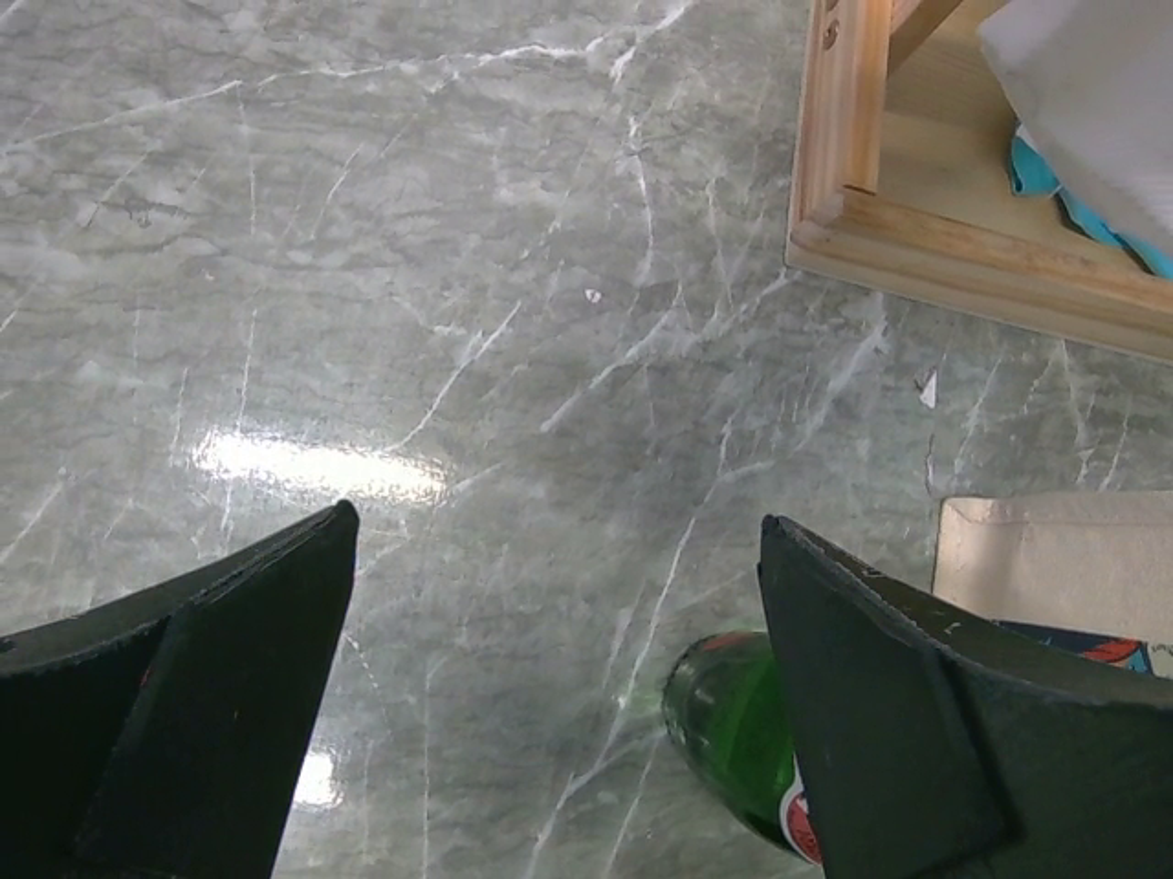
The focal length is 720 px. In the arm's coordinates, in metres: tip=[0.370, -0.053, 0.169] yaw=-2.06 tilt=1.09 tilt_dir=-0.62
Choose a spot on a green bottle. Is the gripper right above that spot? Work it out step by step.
Green bottle: pixel (723, 694)
Going straight down, the gripper lands at: (480, 556)
Error right in the picture ~ 0.080 m
Error up in the picture ~ -0.049 m
Picture right, in the arm's axes = (cos(yaw), sin(yaw)) = (cos(-2.06), sin(-2.06)) = (-0.470, -0.883)
Picture up, in the arm's axes = (-sin(yaw), cos(yaw)) = (0.883, -0.470)
Move = error right * picture right + error up * picture up = 0.080 * (-0.470, -0.883) + (-0.049) * (0.883, -0.470) = (-0.081, -0.048) m
Target = tip + move = (0.370, -0.053) + (-0.081, -0.048) = (0.289, -0.101) m
Distance to move = sqrt((-0.081)**2 + (-0.048)**2) = 0.094 m
Lined up (within 0.02 m)? 0.094 >= 0.02, so no
